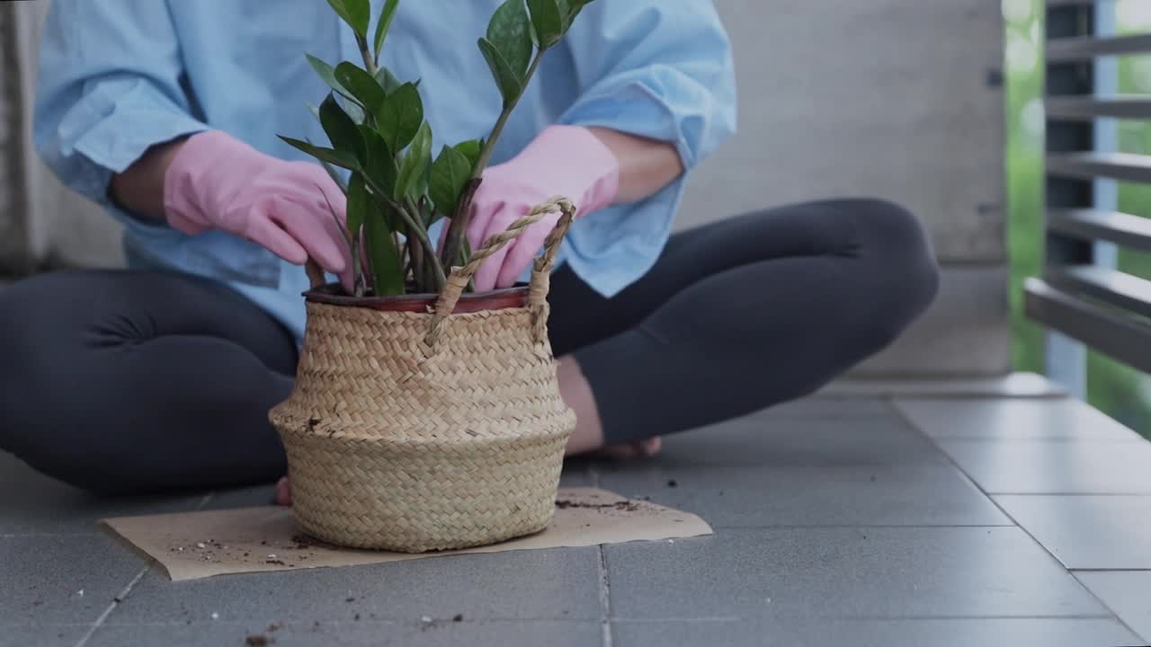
What's the z-distance of the woven basket seen at x=428, y=416 from the camera?
1.71 m.
Which one's nearer, the point at x=465, y=42 or the brown paper sheet seen at x=296, y=553?
The brown paper sheet seen at x=296, y=553.
Depth estimate for the pink rubber glove seen at x=258, y=199, please.
1.79 m.
How far off is the point at x=641, y=0 from whoever took this picture?
2.00 m.
Give me the depth of the point at x=613, y=157.
1.93 m.
How far away does the point at x=93, y=395 sit from the point where this was shot?
1.93 m.
